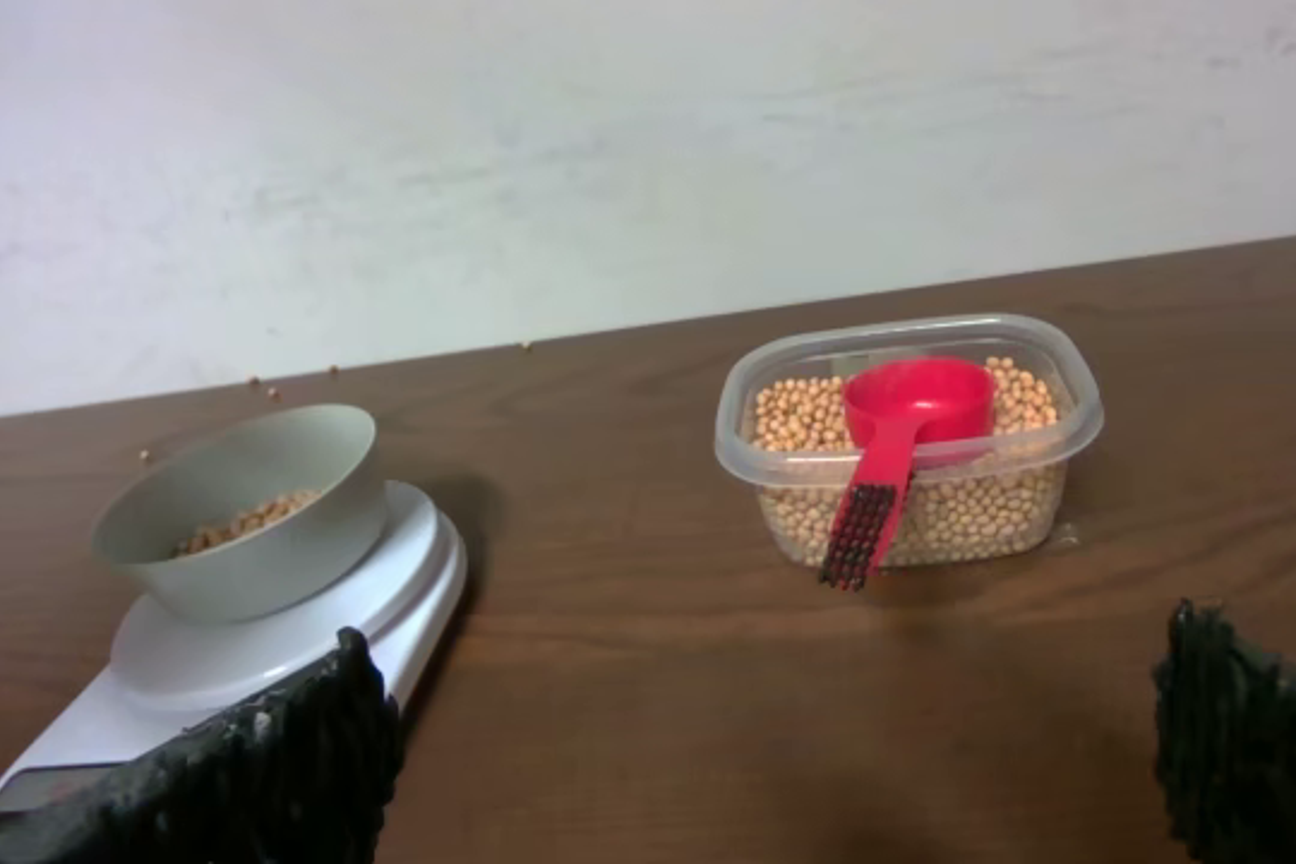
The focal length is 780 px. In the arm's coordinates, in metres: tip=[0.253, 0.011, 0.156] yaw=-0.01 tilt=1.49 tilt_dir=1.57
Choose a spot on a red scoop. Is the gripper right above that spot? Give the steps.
Red scoop: at (889, 433)
Going straight down, the gripper lands: below the picture
Gap right in the picture ≈ 0.037 m
Gap up in the picture ≈ 0.192 m
Picture right, in the arm's axes = (cos(yaw), sin(yaw)) = (cos(-0.01), sin(-0.01)) = (1.000, -0.010)
Picture up, in the arm's axes = (-sin(yaw), cos(yaw)) = (0.010, 1.000)
Move = gap right * picture right + gap up * picture up = 0.037 * (1.000, -0.010) + 0.192 * (0.010, 1.000) = (0.039, 0.192) m
New position = tip + move = (0.253, 0.011) + (0.039, 0.192) = (0.292, 0.203) m
Distance to move = sqrt(0.039^2 + 0.192^2) = 0.196 m
Lined up (within 0.02 m)? 0.196 >= 0.02, so no
